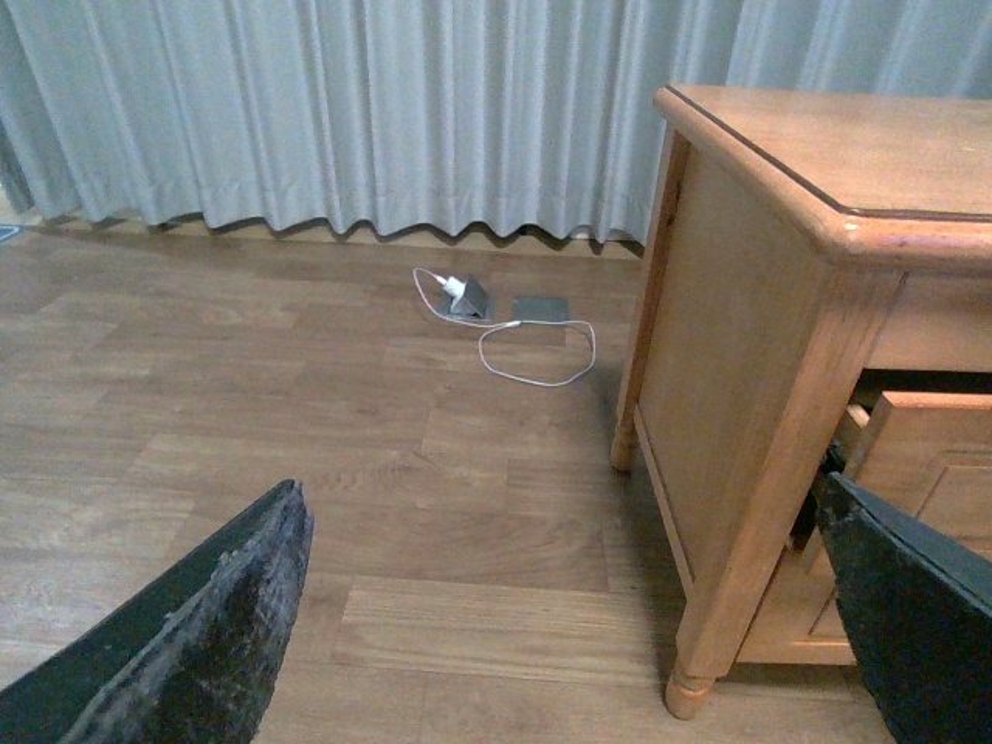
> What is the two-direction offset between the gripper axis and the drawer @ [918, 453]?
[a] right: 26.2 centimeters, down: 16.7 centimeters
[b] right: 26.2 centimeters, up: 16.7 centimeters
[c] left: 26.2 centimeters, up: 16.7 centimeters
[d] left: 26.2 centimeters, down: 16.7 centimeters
a
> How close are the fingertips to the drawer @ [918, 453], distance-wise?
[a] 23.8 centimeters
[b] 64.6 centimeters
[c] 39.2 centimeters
c
